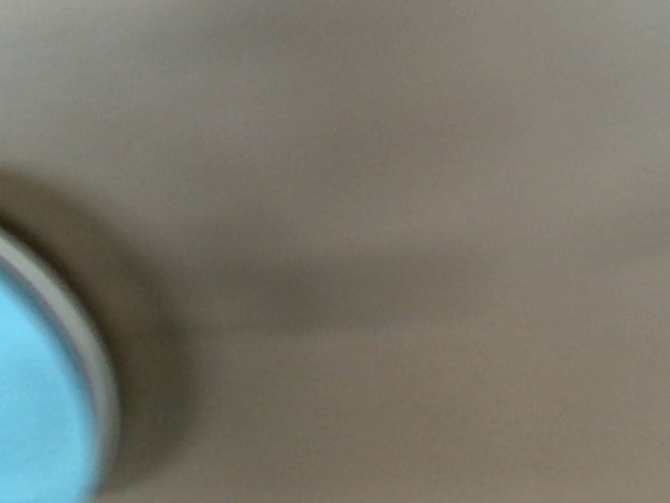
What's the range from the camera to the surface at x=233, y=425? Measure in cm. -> 36.1 cm
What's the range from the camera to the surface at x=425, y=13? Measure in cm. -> 26.0 cm
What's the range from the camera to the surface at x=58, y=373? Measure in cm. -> 34.2 cm
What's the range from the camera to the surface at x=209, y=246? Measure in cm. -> 32.1 cm
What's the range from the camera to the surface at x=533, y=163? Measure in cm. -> 27.4 cm
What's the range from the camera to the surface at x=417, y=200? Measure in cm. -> 29.1 cm
